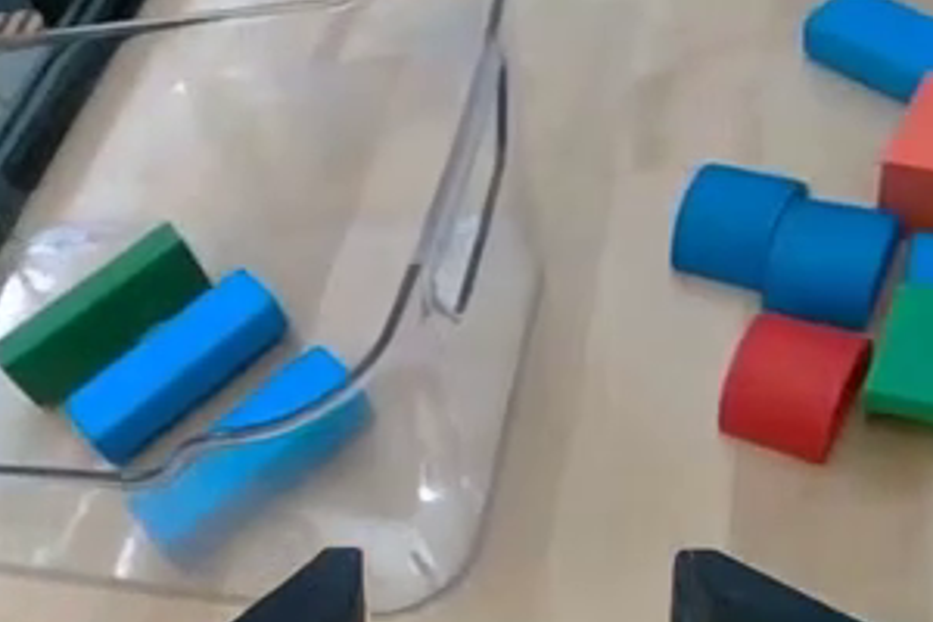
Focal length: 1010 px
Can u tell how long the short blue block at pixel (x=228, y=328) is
2.9 inches
